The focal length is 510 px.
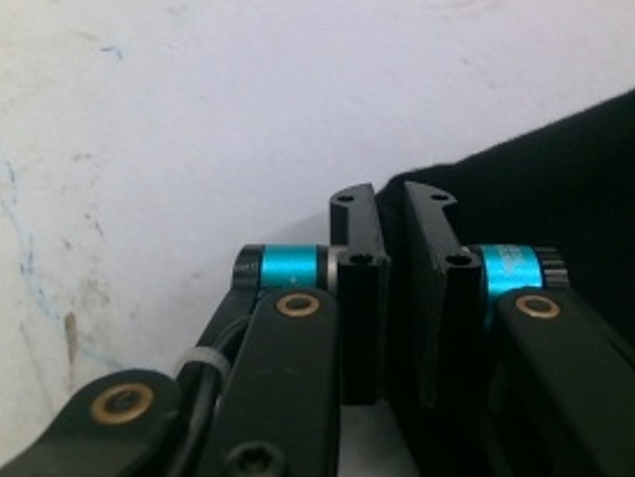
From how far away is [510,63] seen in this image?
13.8 cm

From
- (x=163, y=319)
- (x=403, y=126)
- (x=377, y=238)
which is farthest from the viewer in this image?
(x=403, y=126)

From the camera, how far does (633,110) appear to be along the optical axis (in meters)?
0.12

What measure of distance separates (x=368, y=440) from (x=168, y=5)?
0.428 feet

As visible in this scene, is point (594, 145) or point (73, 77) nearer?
point (594, 145)

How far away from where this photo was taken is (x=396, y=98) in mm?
133

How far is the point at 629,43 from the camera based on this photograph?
0.14 metres

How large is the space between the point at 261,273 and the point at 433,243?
0.094ft

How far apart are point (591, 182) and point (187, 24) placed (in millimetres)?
116

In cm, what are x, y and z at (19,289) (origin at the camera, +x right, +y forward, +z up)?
(-6.4, 11.2, -1.1)

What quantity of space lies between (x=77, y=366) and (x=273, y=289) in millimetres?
50

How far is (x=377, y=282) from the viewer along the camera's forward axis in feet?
0.26

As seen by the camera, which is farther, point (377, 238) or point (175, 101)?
point (175, 101)

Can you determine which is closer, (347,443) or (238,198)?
(347,443)

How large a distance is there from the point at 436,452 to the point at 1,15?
16.1 cm

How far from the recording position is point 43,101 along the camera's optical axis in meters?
0.13

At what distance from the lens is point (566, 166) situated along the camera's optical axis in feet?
0.36

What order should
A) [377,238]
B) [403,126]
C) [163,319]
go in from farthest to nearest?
[403,126], [163,319], [377,238]

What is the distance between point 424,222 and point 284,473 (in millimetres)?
53

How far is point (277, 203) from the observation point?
0.12 m

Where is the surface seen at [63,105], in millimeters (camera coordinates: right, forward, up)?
(-66, 133, 34)

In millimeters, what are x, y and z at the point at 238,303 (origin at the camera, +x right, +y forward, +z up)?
(-12, 81, -10)

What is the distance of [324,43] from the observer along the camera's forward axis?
0.14m
